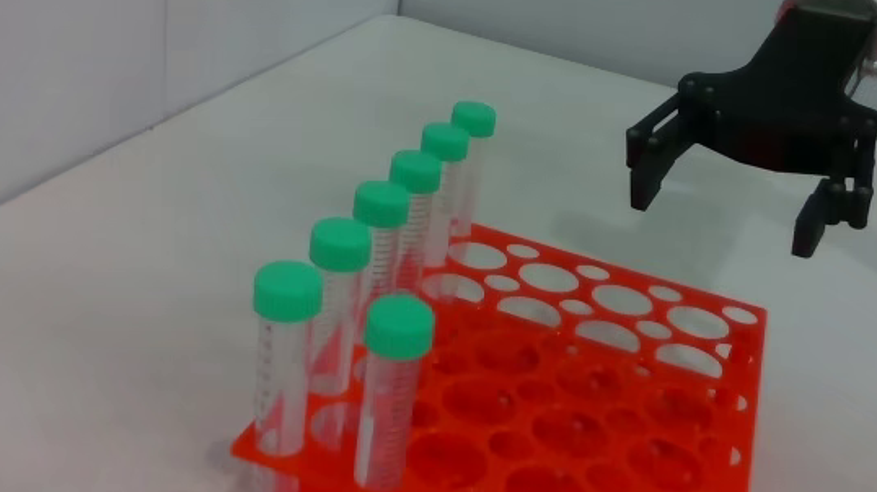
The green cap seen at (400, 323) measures 1.9 centimetres across.
